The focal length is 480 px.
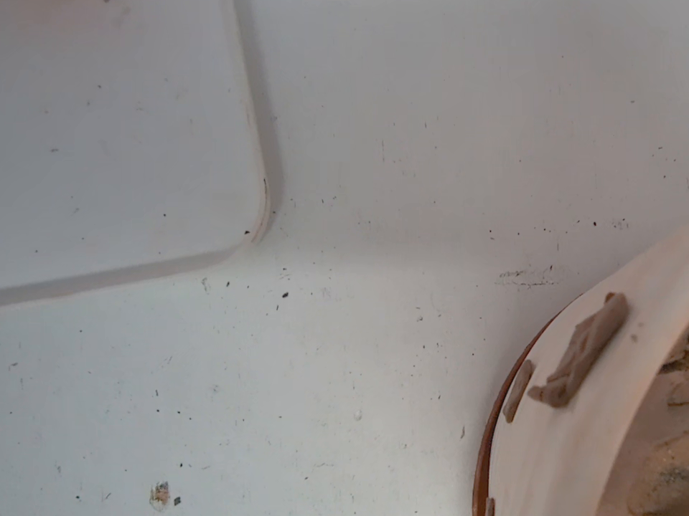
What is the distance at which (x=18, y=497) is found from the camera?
0.241m

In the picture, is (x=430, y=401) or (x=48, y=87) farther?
(x=48, y=87)

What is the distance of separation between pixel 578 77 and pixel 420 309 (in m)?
0.136

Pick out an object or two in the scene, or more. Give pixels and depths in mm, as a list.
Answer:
- white board [1,123]: 268 mm

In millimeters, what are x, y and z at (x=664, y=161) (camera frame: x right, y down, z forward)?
(158, -47, 213)

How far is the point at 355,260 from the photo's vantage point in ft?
0.756

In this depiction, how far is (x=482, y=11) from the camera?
9.55 inches

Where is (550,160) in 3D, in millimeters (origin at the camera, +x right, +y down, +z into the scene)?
(100, -45, 223)

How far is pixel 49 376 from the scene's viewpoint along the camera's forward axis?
247 millimetres

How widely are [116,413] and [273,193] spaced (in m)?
0.111

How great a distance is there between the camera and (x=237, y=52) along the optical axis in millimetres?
257

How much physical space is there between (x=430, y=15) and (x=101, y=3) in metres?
0.148

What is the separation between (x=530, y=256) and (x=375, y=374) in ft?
0.291

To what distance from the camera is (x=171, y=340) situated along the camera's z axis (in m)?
0.240

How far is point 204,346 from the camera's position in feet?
0.776

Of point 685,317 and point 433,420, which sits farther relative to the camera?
point 433,420

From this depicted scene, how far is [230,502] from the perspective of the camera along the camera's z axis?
0.223m

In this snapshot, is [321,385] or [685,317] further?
[321,385]
